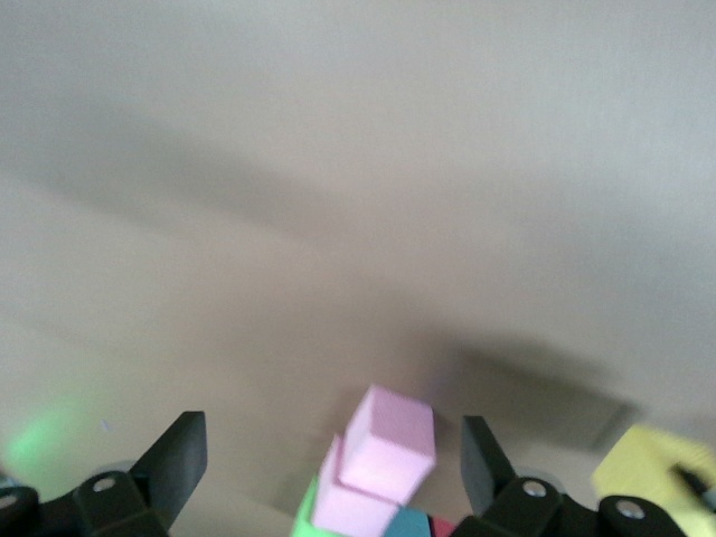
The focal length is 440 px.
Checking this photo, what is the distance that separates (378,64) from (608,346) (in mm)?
284

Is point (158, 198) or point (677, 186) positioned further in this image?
point (158, 198)

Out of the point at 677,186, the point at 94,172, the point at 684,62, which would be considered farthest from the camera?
the point at 94,172

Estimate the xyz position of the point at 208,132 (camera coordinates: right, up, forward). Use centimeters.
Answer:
(-10.9, 10.0, 30.8)

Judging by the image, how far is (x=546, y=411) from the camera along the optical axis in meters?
0.387

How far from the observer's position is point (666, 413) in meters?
0.378

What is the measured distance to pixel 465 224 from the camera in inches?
12.61

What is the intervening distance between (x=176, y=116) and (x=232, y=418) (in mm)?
281

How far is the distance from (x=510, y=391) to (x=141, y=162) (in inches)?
13.96

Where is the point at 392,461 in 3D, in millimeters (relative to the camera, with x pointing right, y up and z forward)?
(25, -153, 351)

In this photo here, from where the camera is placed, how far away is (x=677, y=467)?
0.301 m

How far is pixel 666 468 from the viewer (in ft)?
0.992

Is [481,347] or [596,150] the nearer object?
[596,150]

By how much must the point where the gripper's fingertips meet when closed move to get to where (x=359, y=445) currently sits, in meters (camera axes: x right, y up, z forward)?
(0.009, -0.080, 0.193)

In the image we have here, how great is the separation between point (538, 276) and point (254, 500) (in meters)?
0.382

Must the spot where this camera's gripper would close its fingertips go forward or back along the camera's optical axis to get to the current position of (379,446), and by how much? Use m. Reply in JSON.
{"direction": "forward", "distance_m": 0.181}

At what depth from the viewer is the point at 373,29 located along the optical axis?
0.891 feet

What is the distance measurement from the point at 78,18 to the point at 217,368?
0.286 metres

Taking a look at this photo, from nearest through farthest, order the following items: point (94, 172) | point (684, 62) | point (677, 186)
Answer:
point (684, 62) < point (677, 186) < point (94, 172)

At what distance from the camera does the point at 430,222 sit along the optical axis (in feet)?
1.056

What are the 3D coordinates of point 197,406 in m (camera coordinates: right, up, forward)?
(-0.160, -0.130, 0.422)

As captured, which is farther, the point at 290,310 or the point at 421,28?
the point at 290,310

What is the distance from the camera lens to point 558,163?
0.972 feet

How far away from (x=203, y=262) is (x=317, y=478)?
0.255m

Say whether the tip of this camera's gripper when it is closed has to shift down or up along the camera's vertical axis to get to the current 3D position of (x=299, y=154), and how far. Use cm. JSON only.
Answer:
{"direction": "up", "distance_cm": 14.7}

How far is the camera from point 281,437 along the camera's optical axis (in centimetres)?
43.0

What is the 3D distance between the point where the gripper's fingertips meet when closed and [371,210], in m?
0.193
